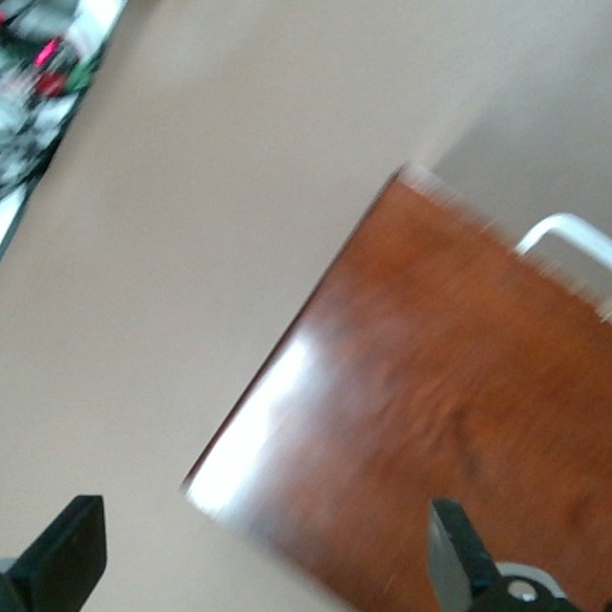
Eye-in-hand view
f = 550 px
in-plane offset from the gripper axis to the white handle at [570, 227] ... 25 cm to the right, 12 cm up.
